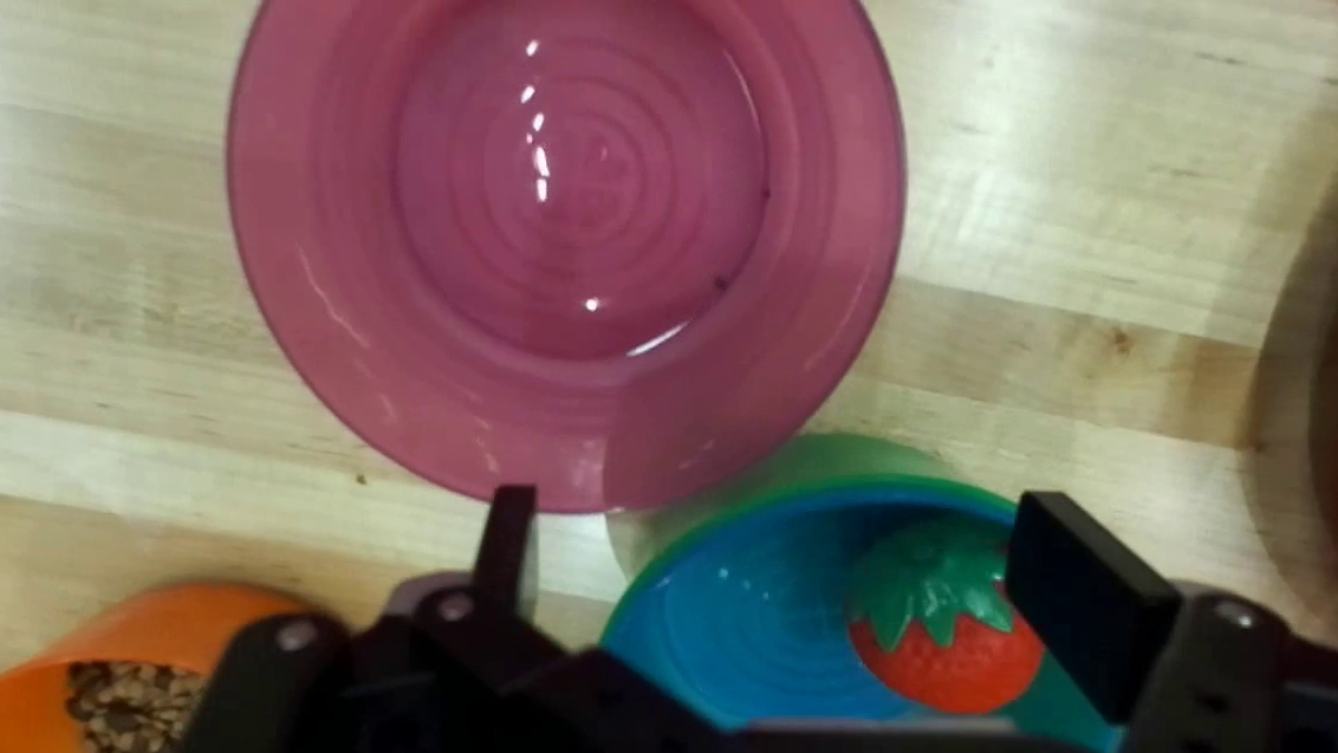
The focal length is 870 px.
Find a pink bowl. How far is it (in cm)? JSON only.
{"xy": [566, 190], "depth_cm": 19.6}
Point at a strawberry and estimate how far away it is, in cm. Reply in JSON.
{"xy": [944, 642], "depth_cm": 18.2}
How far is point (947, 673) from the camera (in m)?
0.183
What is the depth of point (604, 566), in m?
0.242
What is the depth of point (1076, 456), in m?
0.223
